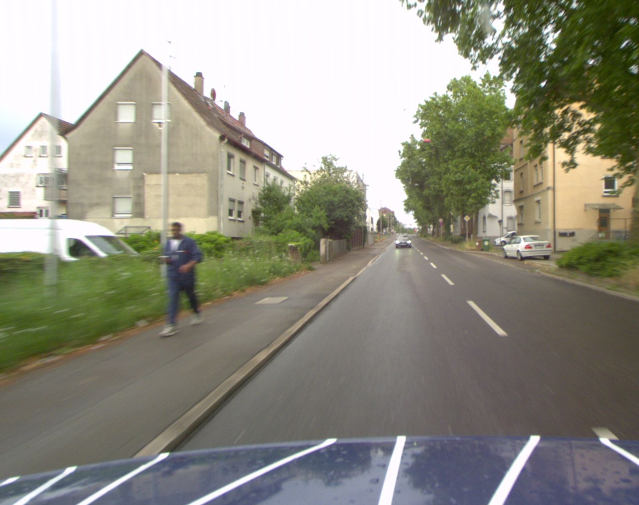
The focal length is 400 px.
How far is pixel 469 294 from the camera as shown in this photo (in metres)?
10.1

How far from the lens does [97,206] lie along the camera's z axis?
26.4 metres

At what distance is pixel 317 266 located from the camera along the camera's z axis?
21.4 metres

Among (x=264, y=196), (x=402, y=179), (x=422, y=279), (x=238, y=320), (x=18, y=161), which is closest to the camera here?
(x=238, y=320)

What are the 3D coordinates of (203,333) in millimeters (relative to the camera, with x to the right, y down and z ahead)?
(-1798, 1335, 7170)

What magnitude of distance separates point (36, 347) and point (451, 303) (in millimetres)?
7258

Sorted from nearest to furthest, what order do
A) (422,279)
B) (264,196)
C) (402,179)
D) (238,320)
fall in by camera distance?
1. (238,320)
2. (422,279)
3. (264,196)
4. (402,179)

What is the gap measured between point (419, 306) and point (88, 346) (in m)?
5.97

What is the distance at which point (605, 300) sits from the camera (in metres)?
7.94

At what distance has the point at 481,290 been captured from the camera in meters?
10.6

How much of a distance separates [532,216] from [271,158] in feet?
78.5

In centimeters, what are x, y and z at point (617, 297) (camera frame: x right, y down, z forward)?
(680, 105, 783)

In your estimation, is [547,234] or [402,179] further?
[402,179]

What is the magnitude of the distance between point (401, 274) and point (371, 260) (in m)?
7.30

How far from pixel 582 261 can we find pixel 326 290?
7596 millimetres

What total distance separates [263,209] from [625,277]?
22.1m

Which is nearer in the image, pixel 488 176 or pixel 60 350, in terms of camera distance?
pixel 60 350

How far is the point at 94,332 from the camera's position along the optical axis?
21.0 ft

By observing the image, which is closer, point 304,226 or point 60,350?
point 60,350

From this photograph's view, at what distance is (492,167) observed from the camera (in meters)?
35.9

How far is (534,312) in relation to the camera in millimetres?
7373

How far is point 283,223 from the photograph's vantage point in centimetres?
2495

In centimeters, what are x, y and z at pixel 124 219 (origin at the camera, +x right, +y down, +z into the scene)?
(-1093, -202, 2617)
